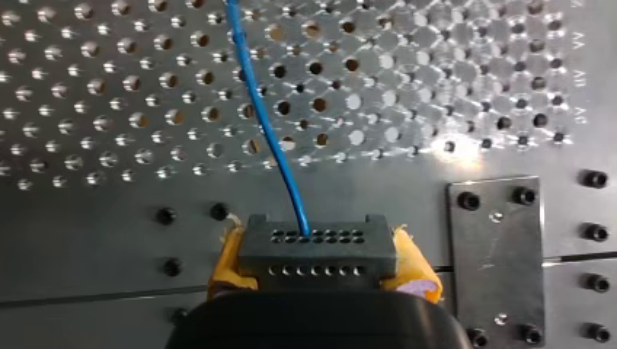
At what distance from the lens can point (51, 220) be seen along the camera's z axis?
251 mm

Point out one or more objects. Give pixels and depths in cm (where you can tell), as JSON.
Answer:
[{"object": "blue cable", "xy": [271, 131]}, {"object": "grey connector", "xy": [317, 234], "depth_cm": 12.2}]

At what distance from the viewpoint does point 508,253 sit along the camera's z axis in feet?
0.808

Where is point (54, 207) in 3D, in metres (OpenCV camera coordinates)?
(-0.146, 0.012, 0.250)

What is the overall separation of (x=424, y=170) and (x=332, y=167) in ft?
0.169

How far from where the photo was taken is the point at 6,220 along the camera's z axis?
25.2 cm

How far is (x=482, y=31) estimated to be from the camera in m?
0.236

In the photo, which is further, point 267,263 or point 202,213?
point 202,213

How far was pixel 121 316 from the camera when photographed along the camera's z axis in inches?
10.17

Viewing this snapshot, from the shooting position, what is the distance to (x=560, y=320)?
10.06 inches

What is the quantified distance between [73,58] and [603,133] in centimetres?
29.3

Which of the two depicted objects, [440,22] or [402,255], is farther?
[440,22]

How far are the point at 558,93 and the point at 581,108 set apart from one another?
0.016 meters

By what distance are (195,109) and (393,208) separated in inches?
4.87

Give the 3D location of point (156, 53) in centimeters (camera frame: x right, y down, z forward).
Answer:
(-8.4, -7.3, 23.9)

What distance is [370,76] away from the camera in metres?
0.239

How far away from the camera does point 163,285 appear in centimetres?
25.6

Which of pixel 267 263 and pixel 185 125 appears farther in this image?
pixel 185 125
